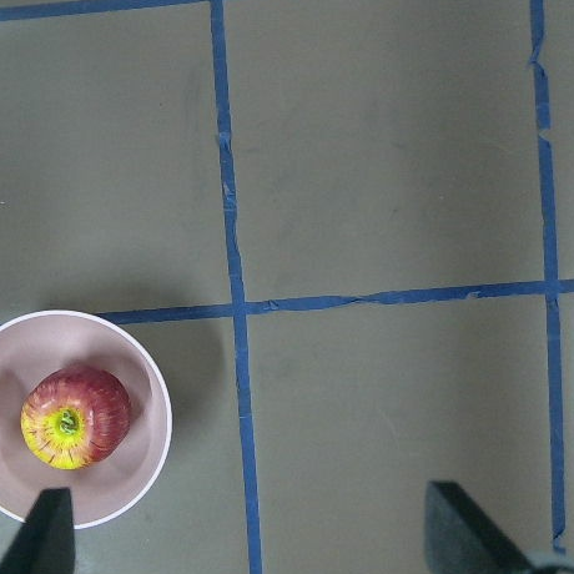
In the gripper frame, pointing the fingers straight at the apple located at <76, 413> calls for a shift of 9.8 cm left and 4.6 cm down.
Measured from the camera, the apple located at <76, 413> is 38.9 cm away.
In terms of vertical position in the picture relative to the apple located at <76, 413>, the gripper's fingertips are further down.
